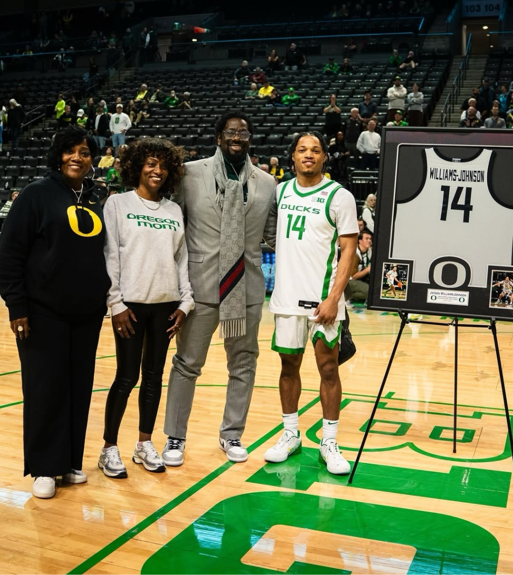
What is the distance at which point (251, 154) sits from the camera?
1260cm

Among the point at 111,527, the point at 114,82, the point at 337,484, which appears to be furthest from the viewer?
the point at 114,82

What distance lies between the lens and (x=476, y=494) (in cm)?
320

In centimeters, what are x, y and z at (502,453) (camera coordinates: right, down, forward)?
(135, 91, 377)

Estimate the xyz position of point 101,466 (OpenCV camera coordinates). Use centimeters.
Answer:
(-77, 89, 341)

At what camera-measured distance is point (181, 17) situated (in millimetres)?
24719

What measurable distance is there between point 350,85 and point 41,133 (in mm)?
8019

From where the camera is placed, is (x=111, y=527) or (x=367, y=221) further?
(x=367, y=221)

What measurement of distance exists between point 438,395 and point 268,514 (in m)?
2.32

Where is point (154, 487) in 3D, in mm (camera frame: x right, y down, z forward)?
(-478, 936, 3205)

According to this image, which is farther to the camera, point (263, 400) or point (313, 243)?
point (263, 400)

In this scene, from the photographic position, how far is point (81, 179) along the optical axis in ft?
10.2

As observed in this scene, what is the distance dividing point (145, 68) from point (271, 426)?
19569mm

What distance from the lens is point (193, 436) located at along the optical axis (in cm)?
396

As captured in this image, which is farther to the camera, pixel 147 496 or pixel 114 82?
pixel 114 82

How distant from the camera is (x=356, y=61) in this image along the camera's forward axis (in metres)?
18.3

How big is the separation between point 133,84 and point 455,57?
8.92 metres

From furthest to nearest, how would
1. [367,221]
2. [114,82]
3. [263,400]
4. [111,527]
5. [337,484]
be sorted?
[114,82] → [367,221] → [263,400] → [337,484] → [111,527]

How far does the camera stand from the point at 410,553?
261 cm

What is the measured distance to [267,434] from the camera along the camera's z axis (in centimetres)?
400

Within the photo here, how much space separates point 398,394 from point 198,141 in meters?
10.2

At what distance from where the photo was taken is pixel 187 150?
1314 cm

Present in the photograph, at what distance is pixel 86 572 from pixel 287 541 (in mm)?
773
